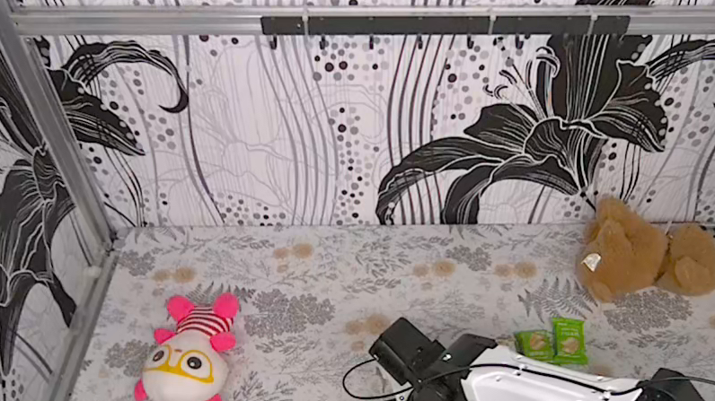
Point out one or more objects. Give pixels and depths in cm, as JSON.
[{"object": "brown teddy bear", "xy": [625, 256], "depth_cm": 106.9}, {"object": "pink white plush toy", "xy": [186, 365], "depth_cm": 96.0}]
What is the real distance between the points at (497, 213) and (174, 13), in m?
0.655
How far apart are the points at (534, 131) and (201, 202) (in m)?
0.617
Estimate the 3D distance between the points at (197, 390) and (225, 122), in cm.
44.7
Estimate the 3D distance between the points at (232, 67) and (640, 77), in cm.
64.4
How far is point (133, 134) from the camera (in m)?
1.105
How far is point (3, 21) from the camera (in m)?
0.919
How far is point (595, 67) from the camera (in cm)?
102.8
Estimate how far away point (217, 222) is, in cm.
126.1
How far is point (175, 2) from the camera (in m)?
0.932
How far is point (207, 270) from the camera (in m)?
1.181
